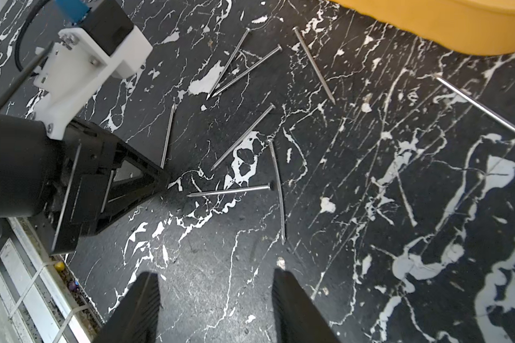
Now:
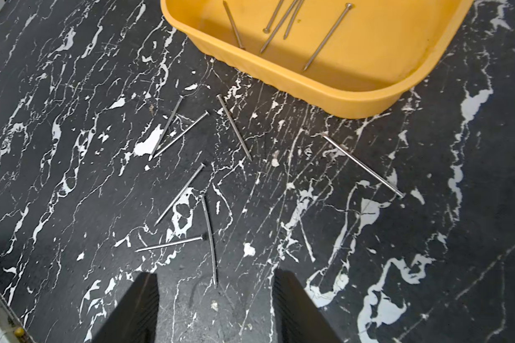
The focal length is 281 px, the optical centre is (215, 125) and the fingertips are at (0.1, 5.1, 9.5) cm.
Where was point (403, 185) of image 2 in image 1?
out of view
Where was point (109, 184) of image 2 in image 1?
[159, 123]
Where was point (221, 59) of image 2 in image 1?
out of view
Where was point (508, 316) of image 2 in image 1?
out of view
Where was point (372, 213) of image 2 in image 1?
[504, 175]
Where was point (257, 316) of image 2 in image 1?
[335, 281]
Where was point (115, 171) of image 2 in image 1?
[167, 110]
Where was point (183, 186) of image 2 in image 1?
[246, 130]
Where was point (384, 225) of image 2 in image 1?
out of view
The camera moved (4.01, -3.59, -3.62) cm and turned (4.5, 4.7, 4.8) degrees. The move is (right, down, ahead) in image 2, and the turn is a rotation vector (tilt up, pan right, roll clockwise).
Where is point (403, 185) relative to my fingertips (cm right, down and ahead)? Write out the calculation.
In image 1: out of view, so can't triangulate
Depth by eye ≈ 21.4 cm
Right of the camera ≈ 14.4 cm
Down from the camera ≈ 4.3 cm
Offset = (right, down, depth) - fingertips = (14.4, 4.3, 21.4) - (0.1, 5.1, 9.5) = (14.3, -0.8, 11.9) cm
Between the fingers? no
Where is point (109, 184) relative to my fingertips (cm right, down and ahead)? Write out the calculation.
In image 1: (159, 123)
Lens distortion: small, but non-square pixels can throw off triangulation
Depth by eye ≈ 31.5 cm
Right of the camera ≈ -11.9 cm
Down from the camera ≈ 6.2 cm
Offset = (right, down, depth) - fingertips = (-11.9, 6.2, 31.5) - (0.1, 5.1, 9.5) = (-12.0, 1.1, 22.0) cm
Between the fingers? no
